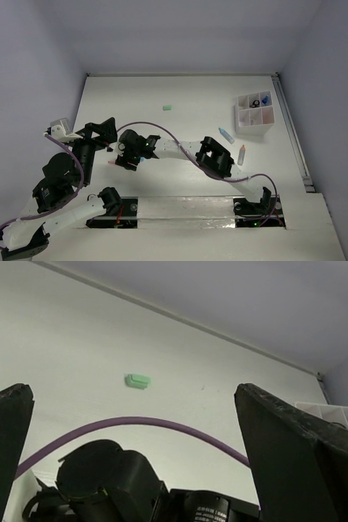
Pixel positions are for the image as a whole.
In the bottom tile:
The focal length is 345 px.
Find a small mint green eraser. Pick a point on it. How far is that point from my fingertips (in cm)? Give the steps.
Where the fingertips would meet: at (132, 390), depth ≈ 14.9 cm
Small mint green eraser: at (140, 380), depth ≈ 64.9 cm
Ahead = object depth − fingertip depth = 64.9 − 14.9 = 50.0 cm
Right of the fingertips ≈ -0.6 cm
Down from the fingertips ≈ 3.6 cm
Distance = √(ahead² + right² + down²) = √(50.0² + (-0.6)² + 3.6²) = 50.1 cm
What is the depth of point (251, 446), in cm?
13.2
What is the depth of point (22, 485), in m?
0.320
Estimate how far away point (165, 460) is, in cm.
58.6
